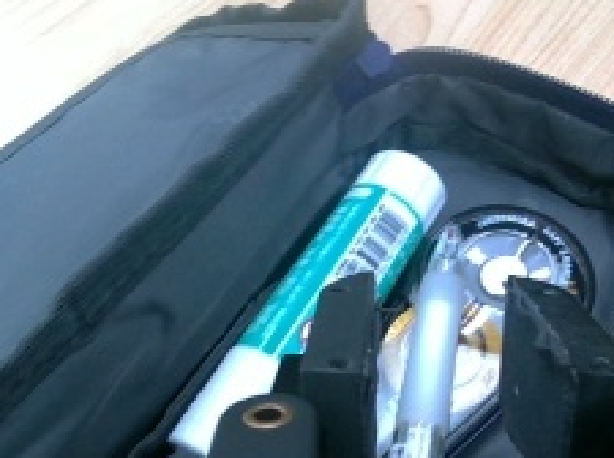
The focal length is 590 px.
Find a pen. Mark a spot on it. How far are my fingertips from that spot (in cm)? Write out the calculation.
Where the fingertips would meet: pixel (435, 350), depth: about 11.2 cm
Pen: pixel (427, 377), depth: about 13.1 cm
Ahead = object depth - fingertip depth = 13.1 - 11.2 = 1.9 cm
Right of the fingertips: about 0.0 cm
Down from the fingertips: about 0.7 cm
Total distance = sqrt(ahead^2 + right^2 + down^2) = sqrt(1.9^2 + 0.0^2 + 0.7^2) = 2.0 cm
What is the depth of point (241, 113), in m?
0.14
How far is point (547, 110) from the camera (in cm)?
17.0
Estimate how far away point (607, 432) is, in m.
0.08
